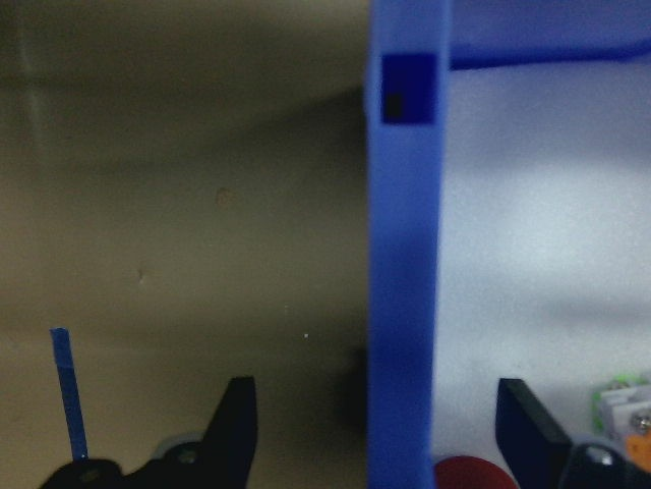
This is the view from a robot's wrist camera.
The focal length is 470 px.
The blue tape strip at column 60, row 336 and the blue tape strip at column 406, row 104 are 23.4 cm apart.
